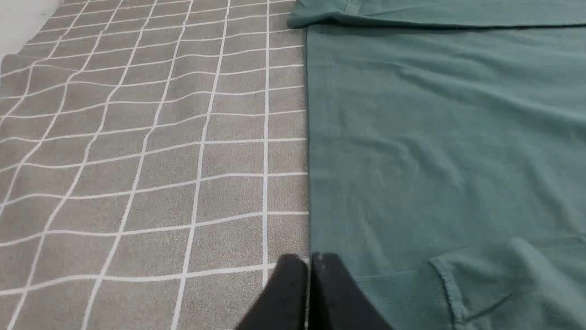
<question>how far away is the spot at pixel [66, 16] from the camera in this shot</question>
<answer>63.4 centimeters</answer>
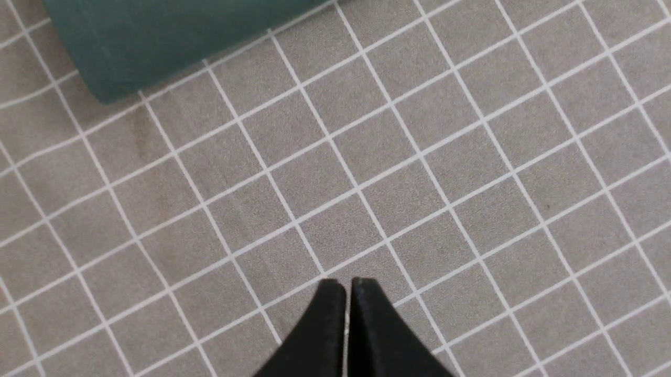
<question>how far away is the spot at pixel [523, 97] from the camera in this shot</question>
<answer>31.8 centimeters</answer>
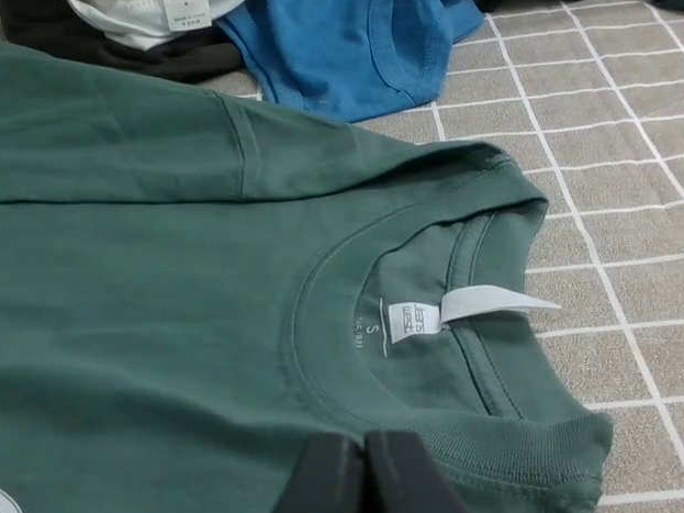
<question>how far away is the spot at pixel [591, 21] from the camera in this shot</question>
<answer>60.7 centimeters</answer>
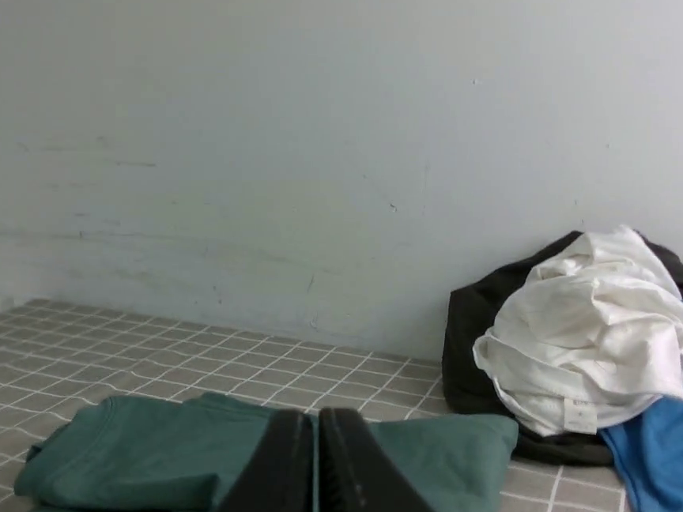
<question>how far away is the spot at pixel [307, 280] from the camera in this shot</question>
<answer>91.5 centimeters</answer>
